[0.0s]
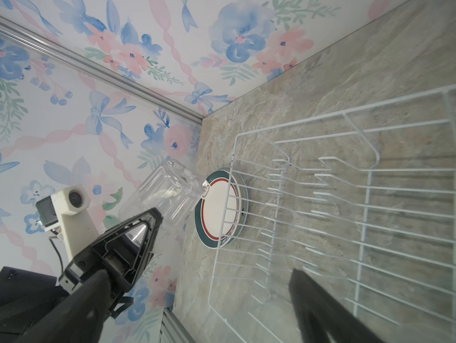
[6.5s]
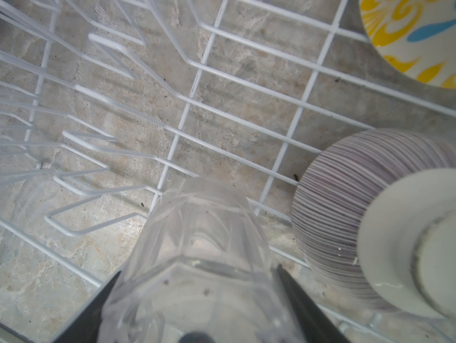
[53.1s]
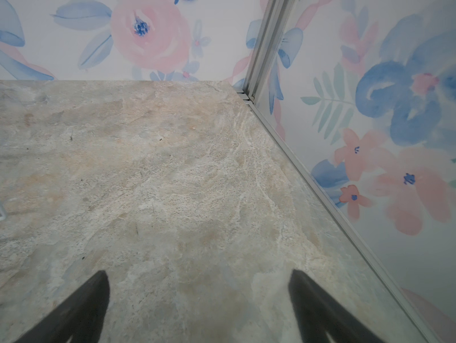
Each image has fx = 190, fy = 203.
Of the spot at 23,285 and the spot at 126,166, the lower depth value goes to the spot at 23,285.
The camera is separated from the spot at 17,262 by 14 centimeters.
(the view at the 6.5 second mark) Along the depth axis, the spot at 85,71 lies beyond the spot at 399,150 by 6 centimeters.
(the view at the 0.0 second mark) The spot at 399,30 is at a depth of 36 centimeters.
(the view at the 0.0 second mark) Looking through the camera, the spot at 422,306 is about 27 centimeters away.
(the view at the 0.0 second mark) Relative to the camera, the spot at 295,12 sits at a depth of 40 centimeters.
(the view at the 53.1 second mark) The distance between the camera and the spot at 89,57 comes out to 32 centimeters.
